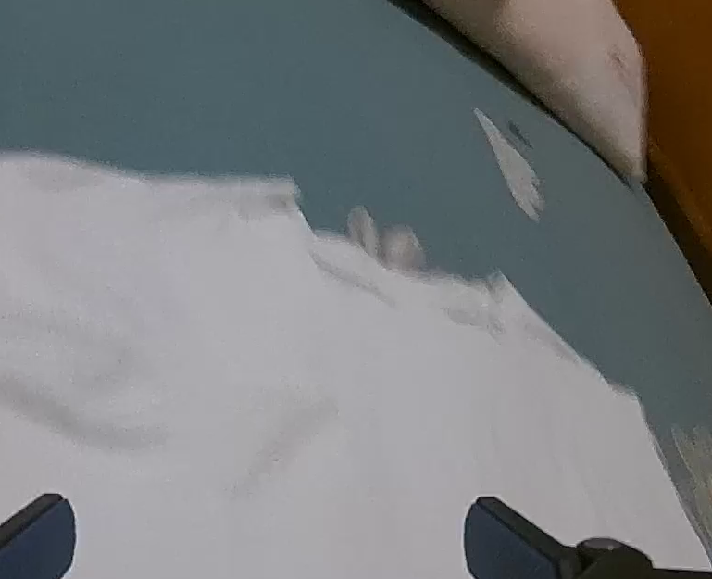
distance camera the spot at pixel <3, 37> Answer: It's 26.3 cm away.
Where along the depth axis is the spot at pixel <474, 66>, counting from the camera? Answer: About 76.2 cm.
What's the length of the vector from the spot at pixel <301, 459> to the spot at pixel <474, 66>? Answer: Roughly 63.7 cm.
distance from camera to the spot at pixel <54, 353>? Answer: The spot at pixel <54, 353> sits about 18.7 cm away.
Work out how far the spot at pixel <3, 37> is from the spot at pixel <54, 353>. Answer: 16.6 cm
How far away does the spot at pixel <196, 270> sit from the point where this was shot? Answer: Its depth is about 25.3 cm.
